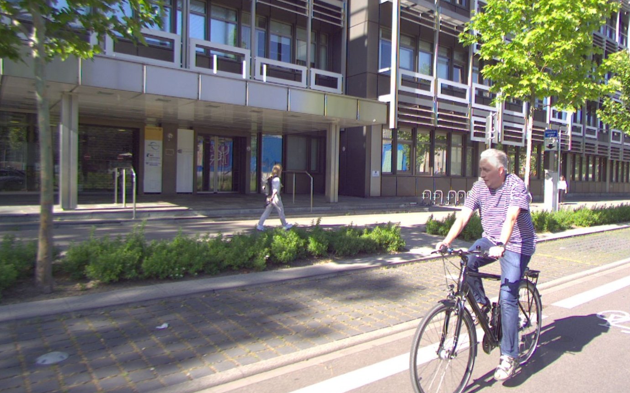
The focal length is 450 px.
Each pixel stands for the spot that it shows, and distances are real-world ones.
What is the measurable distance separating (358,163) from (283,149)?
334cm

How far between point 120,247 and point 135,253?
24cm

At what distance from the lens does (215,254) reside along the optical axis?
676 cm

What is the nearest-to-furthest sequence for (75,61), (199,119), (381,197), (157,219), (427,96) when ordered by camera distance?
(75,61)
(157,219)
(199,119)
(381,197)
(427,96)

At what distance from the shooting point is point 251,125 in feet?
56.6

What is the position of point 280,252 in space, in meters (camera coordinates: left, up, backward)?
(0.53, -0.85, -7.28)

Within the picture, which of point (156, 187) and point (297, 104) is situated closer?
point (297, 104)

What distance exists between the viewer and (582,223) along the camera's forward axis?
46.5 feet

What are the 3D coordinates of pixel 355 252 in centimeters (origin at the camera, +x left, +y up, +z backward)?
(-73, -97, -819)

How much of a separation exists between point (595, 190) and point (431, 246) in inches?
1347

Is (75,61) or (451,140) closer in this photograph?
(75,61)

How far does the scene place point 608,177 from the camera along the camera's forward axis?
37735 mm

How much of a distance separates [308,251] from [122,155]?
35.9 feet

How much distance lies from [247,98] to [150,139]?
6210 millimetres

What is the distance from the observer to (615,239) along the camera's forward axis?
1139 cm

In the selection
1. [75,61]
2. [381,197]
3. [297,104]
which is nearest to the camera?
[75,61]

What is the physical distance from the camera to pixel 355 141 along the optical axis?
1904cm

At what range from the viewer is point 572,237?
11.5m

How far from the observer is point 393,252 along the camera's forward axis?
28.0 ft

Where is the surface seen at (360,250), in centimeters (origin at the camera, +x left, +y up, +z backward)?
(-87, -99, -856)

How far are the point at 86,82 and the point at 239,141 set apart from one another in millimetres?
9401

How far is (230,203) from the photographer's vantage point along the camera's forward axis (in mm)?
13306

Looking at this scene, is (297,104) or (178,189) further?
(178,189)
